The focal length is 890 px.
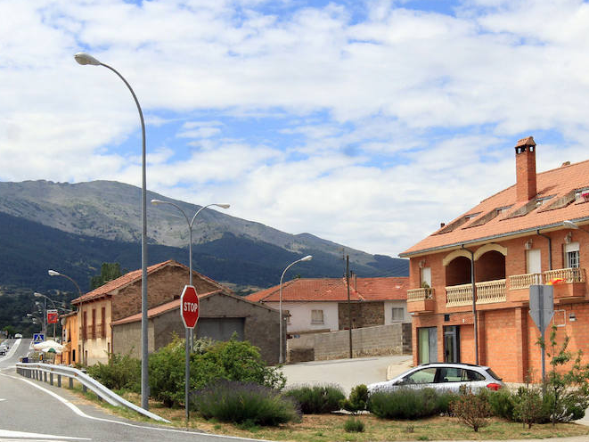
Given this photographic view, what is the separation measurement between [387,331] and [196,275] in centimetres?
1617

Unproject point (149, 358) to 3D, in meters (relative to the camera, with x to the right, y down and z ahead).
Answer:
(-3.83, 3.65, 23.66)

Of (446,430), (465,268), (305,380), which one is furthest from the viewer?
(465,268)

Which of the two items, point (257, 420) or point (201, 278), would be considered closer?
point (257, 420)

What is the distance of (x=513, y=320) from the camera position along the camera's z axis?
139 ft

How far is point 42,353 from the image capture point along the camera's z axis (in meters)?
78.1

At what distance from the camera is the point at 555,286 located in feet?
128

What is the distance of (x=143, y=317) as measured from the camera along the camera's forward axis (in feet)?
73.1

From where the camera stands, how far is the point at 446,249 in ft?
156

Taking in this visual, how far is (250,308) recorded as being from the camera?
178 feet

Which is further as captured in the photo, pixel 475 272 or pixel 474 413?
pixel 475 272

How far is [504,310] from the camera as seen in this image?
43.1 meters

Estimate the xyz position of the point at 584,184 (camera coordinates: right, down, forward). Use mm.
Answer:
(14253, -1815, 43546)

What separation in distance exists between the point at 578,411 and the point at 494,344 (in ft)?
82.6

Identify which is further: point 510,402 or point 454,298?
point 454,298

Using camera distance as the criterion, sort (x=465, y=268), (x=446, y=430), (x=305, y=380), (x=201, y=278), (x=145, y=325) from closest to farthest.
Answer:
(x=446, y=430), (x=145, y=325), (x=305, y=380), (x=465, y=268), (x=201, y=278)

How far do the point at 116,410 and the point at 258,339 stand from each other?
3272cm

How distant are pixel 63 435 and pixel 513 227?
31922 millimetres

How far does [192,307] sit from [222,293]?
3533 centimetres

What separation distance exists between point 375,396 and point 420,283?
100 ft

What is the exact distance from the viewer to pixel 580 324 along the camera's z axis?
3844 cm

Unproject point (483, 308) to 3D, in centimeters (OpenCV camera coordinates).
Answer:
(949, 441, 4429)

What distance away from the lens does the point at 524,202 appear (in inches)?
1850
